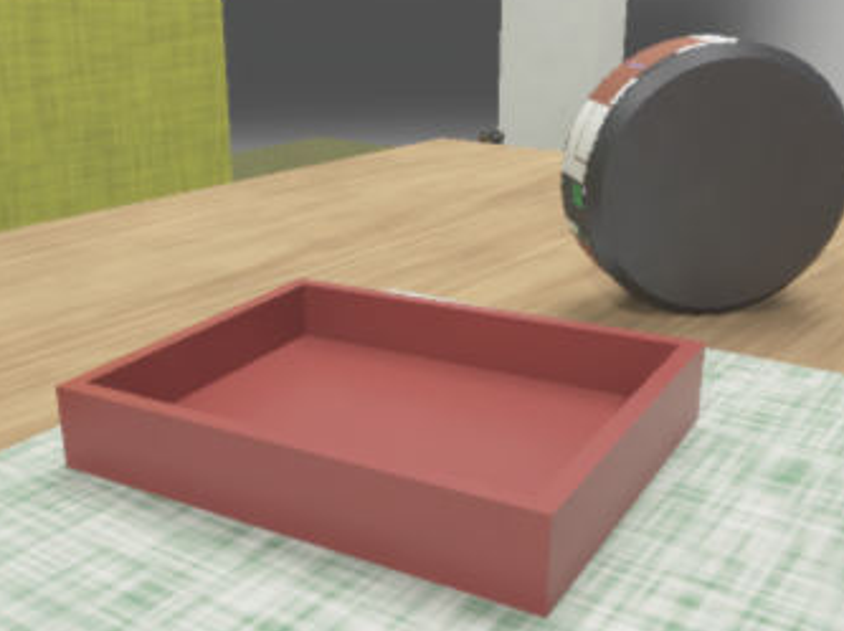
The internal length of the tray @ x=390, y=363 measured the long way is 4.4 in.
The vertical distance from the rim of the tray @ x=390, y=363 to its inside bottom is 0.6 in.
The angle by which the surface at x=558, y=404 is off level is 0 degrees.
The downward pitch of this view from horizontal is 18 degrees.
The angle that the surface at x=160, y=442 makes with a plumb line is 0 degrees.
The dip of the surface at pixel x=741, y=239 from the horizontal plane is 90 degrees.
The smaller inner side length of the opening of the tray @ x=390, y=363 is 3.5 in.
